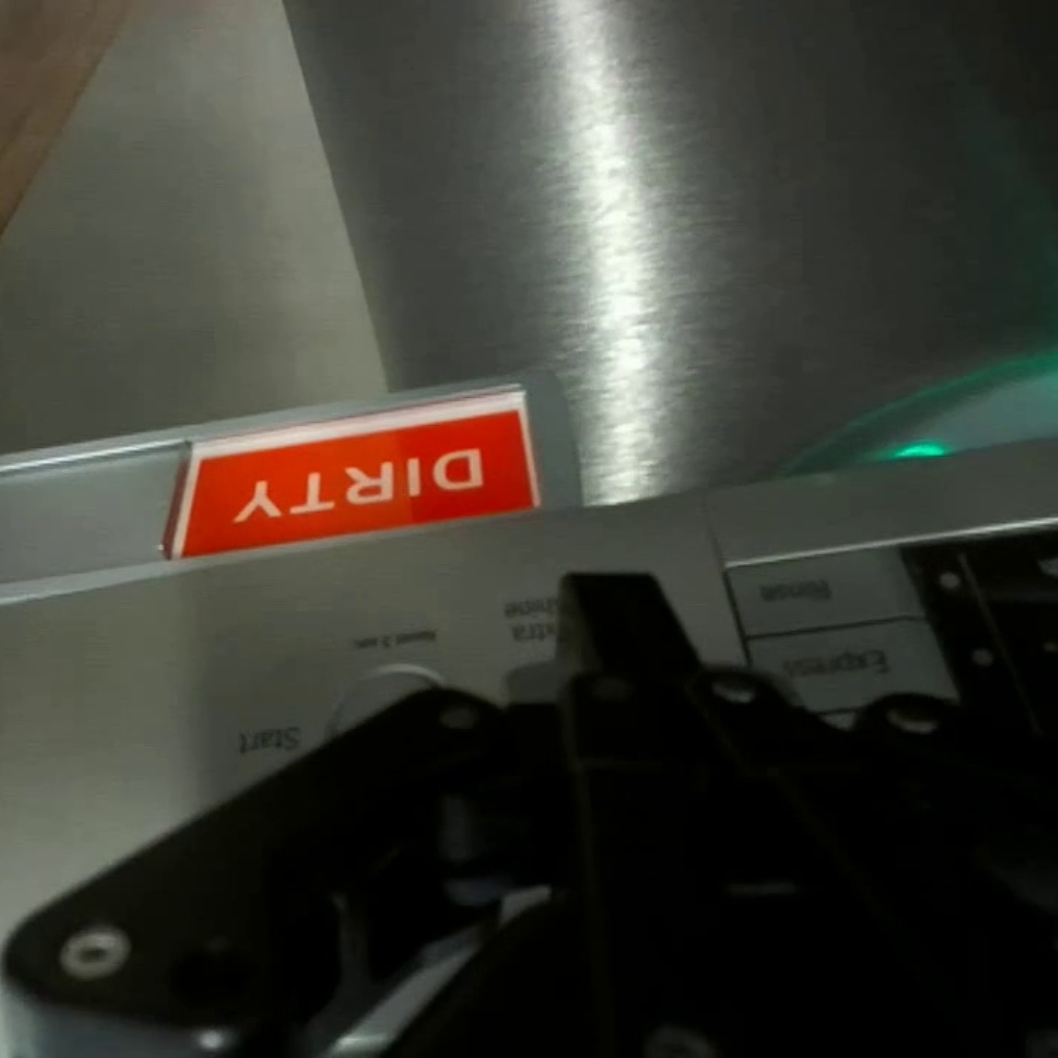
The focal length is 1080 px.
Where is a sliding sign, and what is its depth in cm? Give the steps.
Pixel: (419, 465)
Endpoints: (179, 499), (531, 448)
Span in pixels = √((531 − 179)² + (499 − 448)²) = 356 px
True span ≈ 7.8 cm
Distance = focal length × true span / span in pixels = 1080 × 7.8 / 356 = 23.7 cm
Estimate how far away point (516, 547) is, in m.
0.20
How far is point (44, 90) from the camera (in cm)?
55.4
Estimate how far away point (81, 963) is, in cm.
8.3
